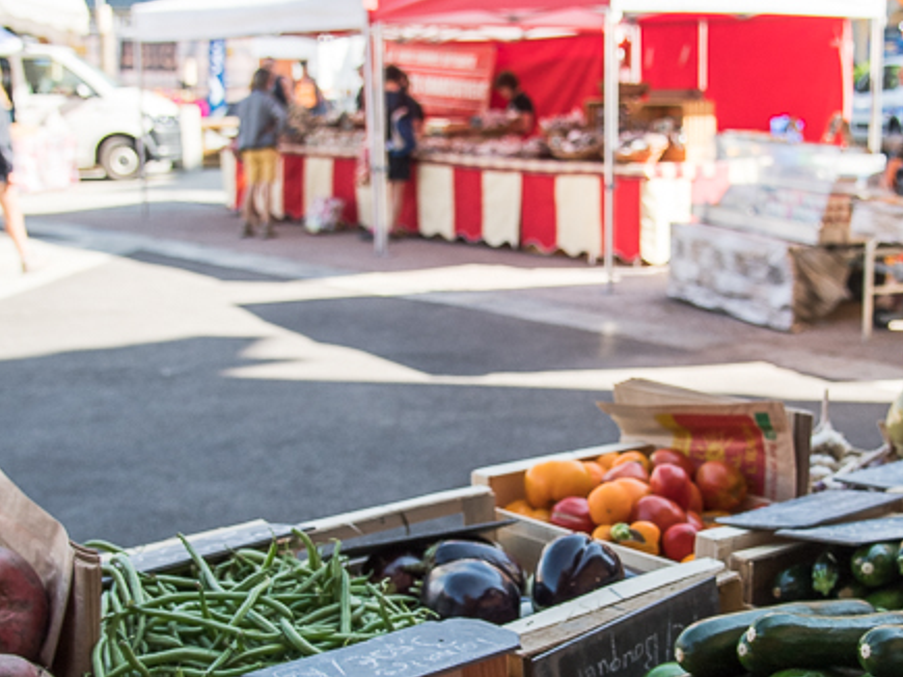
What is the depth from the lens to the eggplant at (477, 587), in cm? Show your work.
Opposite edges: (423, 586), (519, 595)
True size parallel to the image plane ≈ 21.7 cm
Size in pixels = sqrt((519 - 423)^2 + (595 - 586)^2) = 96 px
Focal length ≈ 1360 px
Depth = focal length * true size / size in pixels = 1360 * 21.7 / 96 = 307.4 cm
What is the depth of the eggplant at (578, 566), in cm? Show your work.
Opposite edges: (532, 597), (622, 562)
True size parallel to the image plane ≈ 22.7 cm
Size in pixels = sqrt((622 - 532)^2 + (597 - 562)^2) = 97 px
Depth = focal length * true size / size in pixels = 1360 * 22.7 / 97 = 318.3 cm
